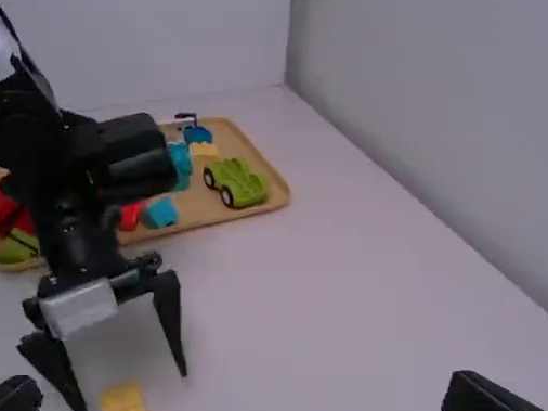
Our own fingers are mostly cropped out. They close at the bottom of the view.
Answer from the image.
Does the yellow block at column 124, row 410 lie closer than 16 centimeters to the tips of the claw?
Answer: No
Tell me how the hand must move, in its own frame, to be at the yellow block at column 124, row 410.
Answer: Left by 9.5 centimeters, down by 19.4 centimeters, forward by 17.3 centimeters
